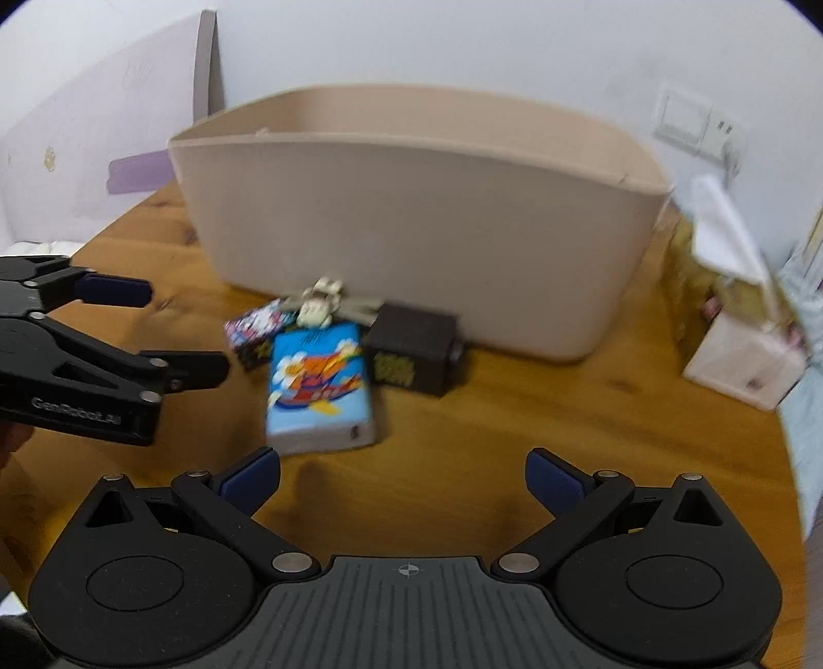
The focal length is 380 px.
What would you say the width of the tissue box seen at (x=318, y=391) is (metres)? around 0.047 metres
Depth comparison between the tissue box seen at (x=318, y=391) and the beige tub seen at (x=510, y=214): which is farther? the tissue box
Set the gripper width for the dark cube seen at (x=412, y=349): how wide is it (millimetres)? around 48 millimetres
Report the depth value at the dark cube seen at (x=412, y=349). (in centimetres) around 18.1 centimetres
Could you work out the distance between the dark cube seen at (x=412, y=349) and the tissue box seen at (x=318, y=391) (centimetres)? around 4.8 centimetres
